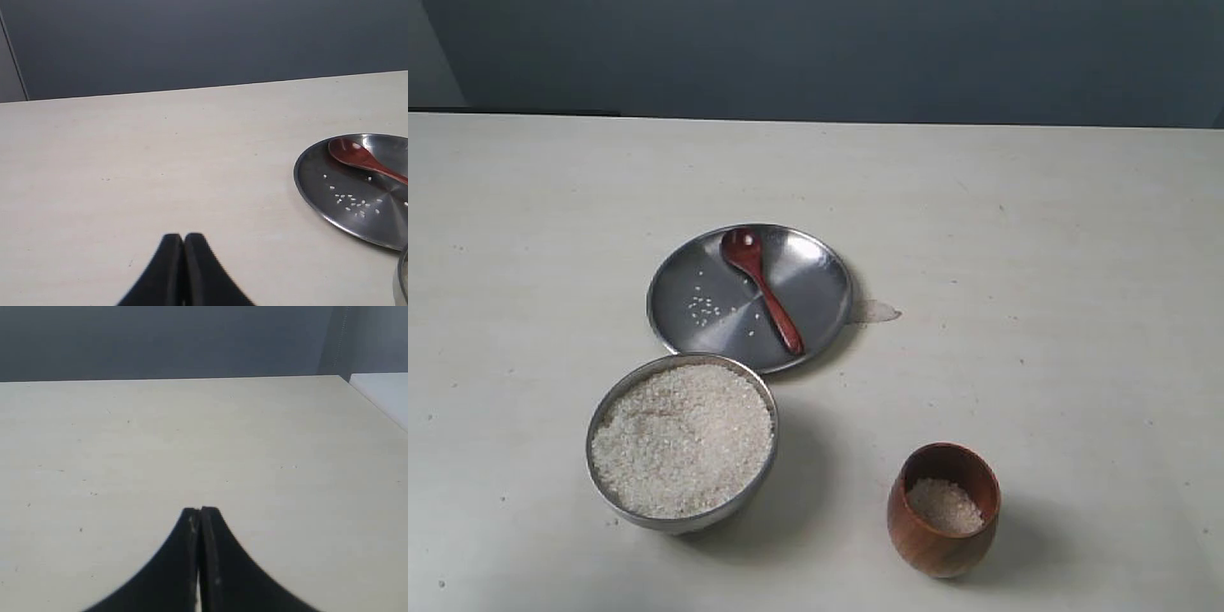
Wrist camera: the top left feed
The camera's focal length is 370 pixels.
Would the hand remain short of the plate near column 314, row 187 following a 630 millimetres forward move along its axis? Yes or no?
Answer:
no
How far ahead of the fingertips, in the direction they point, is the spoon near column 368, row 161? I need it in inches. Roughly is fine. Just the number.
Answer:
13
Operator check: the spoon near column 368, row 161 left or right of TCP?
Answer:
right
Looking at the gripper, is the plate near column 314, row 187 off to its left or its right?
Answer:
right
